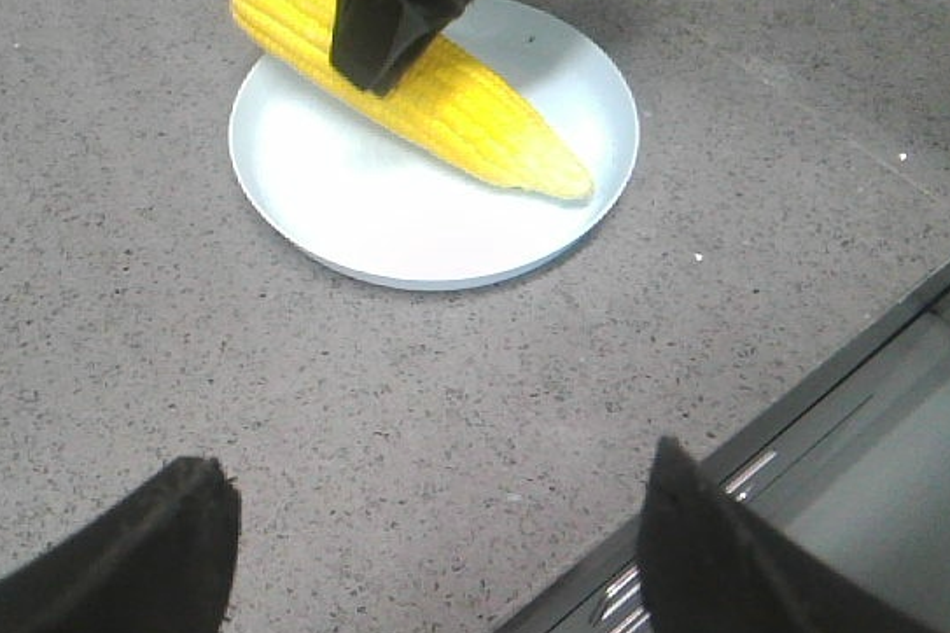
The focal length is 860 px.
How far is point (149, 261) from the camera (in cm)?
36.8
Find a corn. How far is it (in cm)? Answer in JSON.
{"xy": [450, 105], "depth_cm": 35.5}
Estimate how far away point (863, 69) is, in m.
0.430
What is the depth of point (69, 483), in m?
0.312
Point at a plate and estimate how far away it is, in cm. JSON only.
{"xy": [361, 198], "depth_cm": 37.9}
